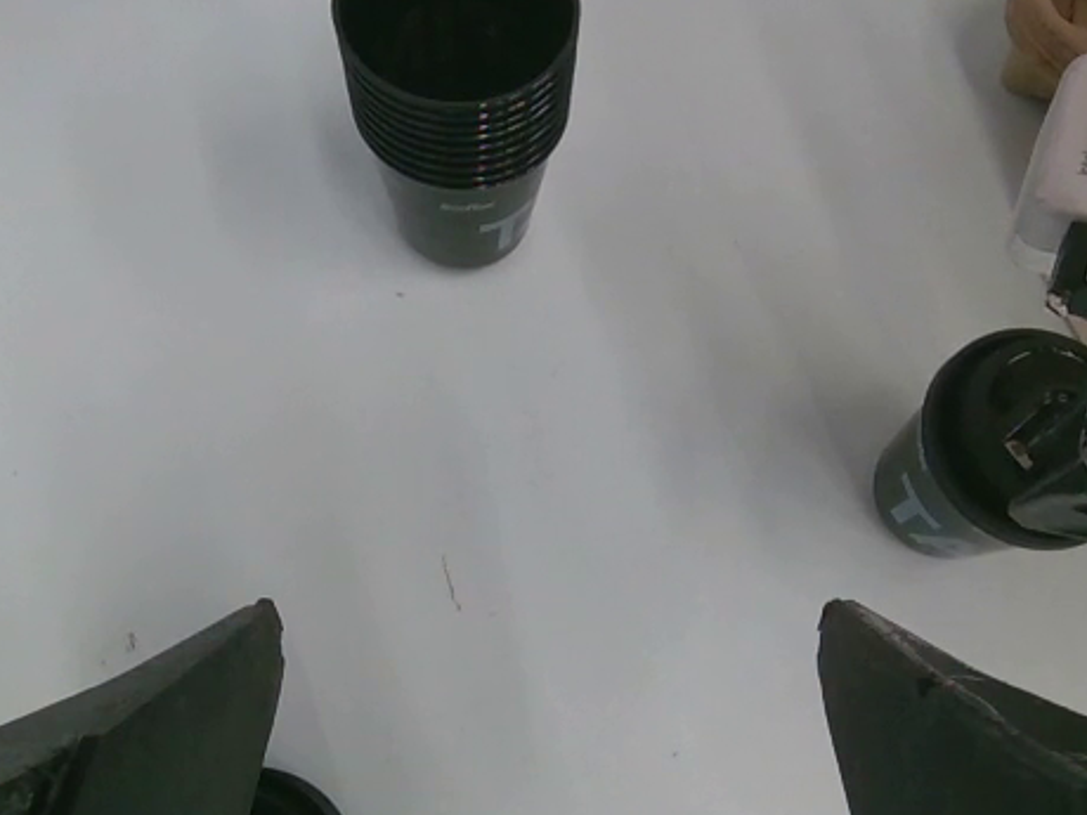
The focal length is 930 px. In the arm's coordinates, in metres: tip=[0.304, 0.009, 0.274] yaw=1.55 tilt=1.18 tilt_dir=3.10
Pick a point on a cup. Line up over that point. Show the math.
Cup: pixel (457, 29)
Where the gripper would land: (515, 731)
Error right in the image ≈ -0.029 m
Error up in the image ≈ 0.268 m
Image right, in the arm's axes = (cos(yaw), sin(yaw)) = (cos(1.55), sin(1.55)) = (0.021, 1.000)
Image up, in the arm's axes = (-sin(yaw), cos(yaw)) = (-1.000, 0.021)
Move = error right × image right + error up × image up = -0.029 × (0.021, 1.000) + 0.268 × (-1.000, 0.021) = (-0.269, -0.023) m
Target = tip + move = (0.304, 0.009) + (-0.269, -0.023) = (0.035, -0.014) m
Distance to move = √((-0.269)² + (-0.023)²) = 0.270 m
Lined up before the move (within 0.02 m)? 0.270 ≥ 0.02, so no
